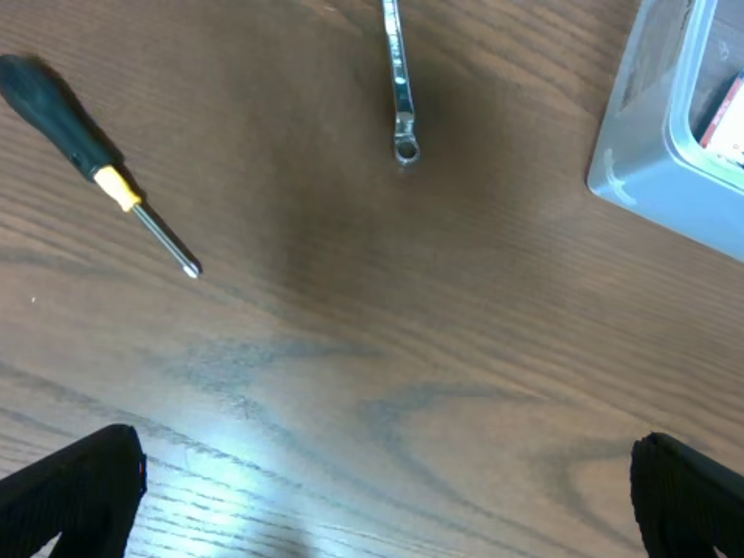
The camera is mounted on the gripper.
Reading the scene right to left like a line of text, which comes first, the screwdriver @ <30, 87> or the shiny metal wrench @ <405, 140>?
The shiny metal wrench.
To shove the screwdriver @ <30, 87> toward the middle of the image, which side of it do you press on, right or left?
Left.
